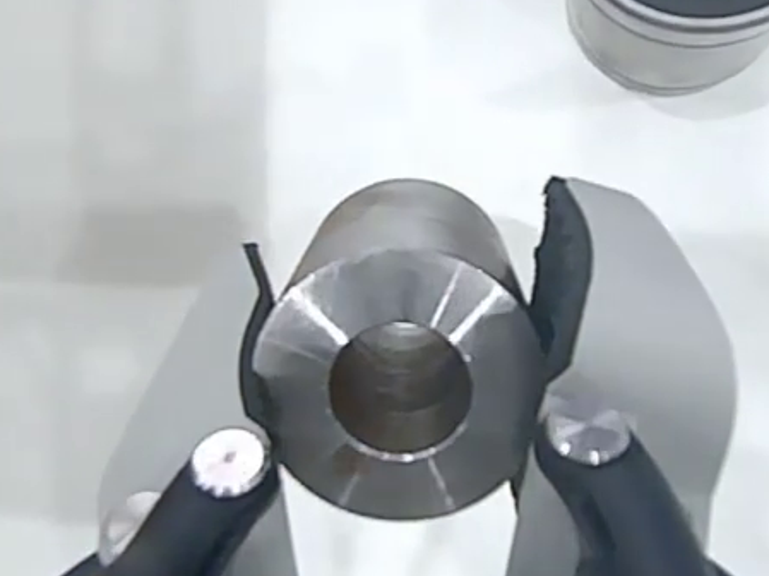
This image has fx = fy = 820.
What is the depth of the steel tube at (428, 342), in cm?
10.1
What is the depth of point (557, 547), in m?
0.087
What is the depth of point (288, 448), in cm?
10.4
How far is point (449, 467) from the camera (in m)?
0.104
